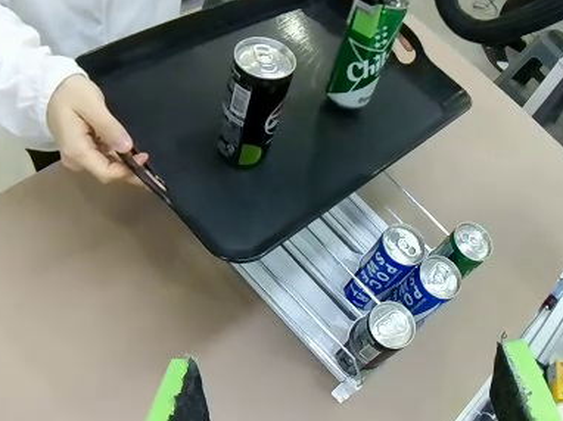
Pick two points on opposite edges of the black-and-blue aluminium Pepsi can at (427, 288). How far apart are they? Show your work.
Physical span ≈ 4.9 cm
Endpoints: (413, 271), (442, 305)
Span in pixels = √((442 - 413)² + (305 - 271)²) = 45 px
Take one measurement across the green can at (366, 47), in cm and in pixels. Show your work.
Physical span ≈ 4.8 cm
Endpoints: (343, 40), (388, 55)
Span in pixels = √((388 - 343)² + (55 - 40)²) = 47 px
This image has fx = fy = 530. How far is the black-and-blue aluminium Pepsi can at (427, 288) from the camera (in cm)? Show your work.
Distance = focal length × physical span / span in pixels = 530 × 4.9 / 45 = 57.7 cm
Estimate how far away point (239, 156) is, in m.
0.51
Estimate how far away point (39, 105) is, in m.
0.46
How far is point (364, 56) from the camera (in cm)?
51.5
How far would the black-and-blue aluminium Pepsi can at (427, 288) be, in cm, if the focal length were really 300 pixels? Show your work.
Distance = focal length × physical span / span in pixels = 300 × 4.9 / 45 = 32.7 cm
